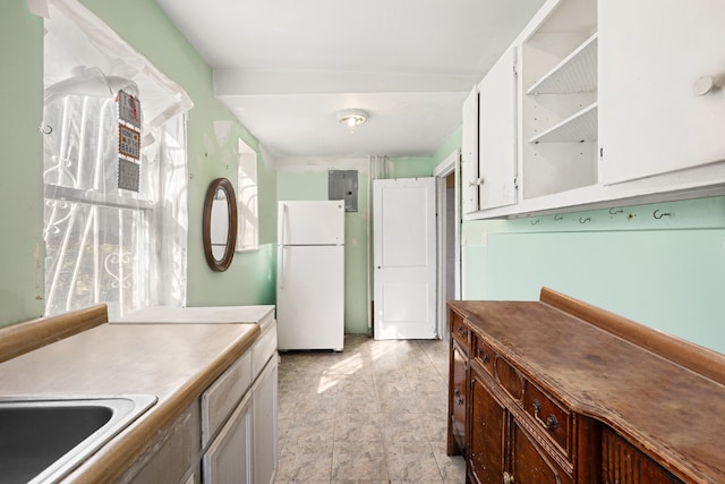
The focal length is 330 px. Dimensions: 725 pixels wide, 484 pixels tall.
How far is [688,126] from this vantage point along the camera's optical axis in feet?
2.24

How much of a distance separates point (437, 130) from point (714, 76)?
259cm

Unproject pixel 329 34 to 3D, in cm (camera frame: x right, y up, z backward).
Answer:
(-18, 113, -180)

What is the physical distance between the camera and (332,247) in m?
3.56

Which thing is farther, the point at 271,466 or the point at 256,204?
the point at 256,204

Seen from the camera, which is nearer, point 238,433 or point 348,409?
point 238,433

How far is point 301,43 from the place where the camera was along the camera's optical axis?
6.18 ft

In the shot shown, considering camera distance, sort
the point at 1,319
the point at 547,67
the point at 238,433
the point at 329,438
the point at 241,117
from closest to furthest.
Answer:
the point at 1,319 < the point at 238,433 < the point at 547,67 < the point at 329,438 < the point at 241,117

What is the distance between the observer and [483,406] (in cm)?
131

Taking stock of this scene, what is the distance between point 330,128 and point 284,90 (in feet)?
2.84

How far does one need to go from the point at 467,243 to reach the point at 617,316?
1736 millimetres

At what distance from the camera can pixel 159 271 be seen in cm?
177

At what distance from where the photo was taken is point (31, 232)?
3.26ft

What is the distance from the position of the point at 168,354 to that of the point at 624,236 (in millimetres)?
1569

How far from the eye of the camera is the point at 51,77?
1067mm

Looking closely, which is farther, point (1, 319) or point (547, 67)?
point (547, 67)

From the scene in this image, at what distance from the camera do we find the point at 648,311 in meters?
1.10

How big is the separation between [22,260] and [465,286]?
8.85 feet

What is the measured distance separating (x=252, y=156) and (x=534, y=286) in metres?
2.70

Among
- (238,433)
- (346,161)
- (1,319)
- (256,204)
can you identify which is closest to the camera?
(1,319)

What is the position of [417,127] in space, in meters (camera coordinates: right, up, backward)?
(0.50, 1.05, -3.03)

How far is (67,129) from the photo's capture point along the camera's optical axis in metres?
1.16

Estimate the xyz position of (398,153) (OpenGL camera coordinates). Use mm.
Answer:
(430, 1064, -3965)
